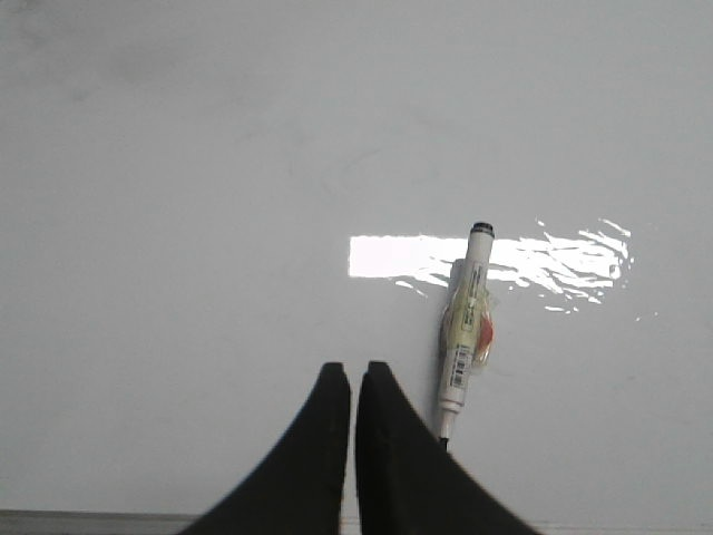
Say the depth of the spot at x=536, y=254. I need it in centimetres. Reply in plain English. Answer: Estimated at 37.3 cm.
what depth is the spot at x=507, y=303 at
I need it in centimetres. Reply in plain English. Answer: Looks like 35.4 cm.
I need the depth offset of the spot at x=275, y=153 relative to the spot at x=322, y=344, please. I need it in centimetres. Reply in plain English. Answer: Around 5.9 cm, I think.
In three-dimensional space, how far apart are the spot at x=536, y=254 and the spot at x=426, y=37, in centimetres? Reply in plain English. Answer: Looks like 20.6 cm.
What's the camera's distance to the spot at x=409, y=120, in centimetres? Reply in plain English. Answer: Close to 41.4 cm.
What distance is the spot at x=426, y=37 from the camera at, in centimetres? Reply in plain English. Answer: 45.4 cm, roughly.
Estimate the distance from the camera to the spot at x=526, y=97. I need it in centimetres. Reply in plain English. Answer: Depth: 43.5 cm.
If I drew a straight line from the spot at x=322, y=344 to the spot at x=507, y=303, how long would it be, in centimetres? Reply in plain English. Answer: Best guess: 12.2 cm.
